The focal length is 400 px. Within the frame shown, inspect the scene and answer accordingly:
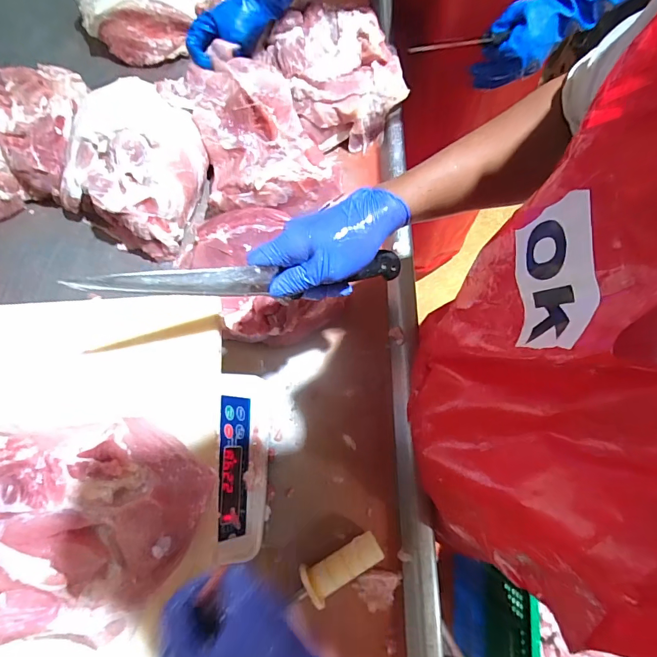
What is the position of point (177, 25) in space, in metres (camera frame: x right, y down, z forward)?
(-0.273, -0.548, 0.731)

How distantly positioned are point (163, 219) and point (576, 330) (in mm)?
566

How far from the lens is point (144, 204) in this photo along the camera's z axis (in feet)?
1.928

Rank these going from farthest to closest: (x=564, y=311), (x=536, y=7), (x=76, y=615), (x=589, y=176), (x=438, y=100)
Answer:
(x=438, y=100) → (x=536, y=7) → (x=76, y=615) → (x=564, y=311) → (x=589, y=176)

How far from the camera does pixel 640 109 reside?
18.5 centimetres

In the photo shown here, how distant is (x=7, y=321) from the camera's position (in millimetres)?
436

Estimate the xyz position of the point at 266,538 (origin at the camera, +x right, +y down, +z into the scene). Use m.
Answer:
(-0.083, 0.283, 0.544)

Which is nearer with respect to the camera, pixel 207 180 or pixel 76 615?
pixel 76 615

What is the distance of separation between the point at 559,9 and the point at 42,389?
905 mm

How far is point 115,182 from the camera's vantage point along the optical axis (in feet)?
1.953

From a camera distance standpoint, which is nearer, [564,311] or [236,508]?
[564,311]

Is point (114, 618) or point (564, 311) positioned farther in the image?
point (114, 618)

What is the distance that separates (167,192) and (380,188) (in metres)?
0.370

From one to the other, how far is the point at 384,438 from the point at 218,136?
53.6 centimetres

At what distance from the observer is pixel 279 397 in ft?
1.954

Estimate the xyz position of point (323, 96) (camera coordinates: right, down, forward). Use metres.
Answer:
(-0.009, -0.375, 0.654)

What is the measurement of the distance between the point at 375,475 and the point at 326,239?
0.362m

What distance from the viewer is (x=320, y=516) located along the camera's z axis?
55.3cm

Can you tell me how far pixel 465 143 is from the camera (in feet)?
1.228

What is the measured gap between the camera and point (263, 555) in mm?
539

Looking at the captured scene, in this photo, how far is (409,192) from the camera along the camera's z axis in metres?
0.359

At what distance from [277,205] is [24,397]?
0.414m

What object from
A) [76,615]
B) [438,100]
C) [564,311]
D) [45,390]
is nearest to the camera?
[564,311]
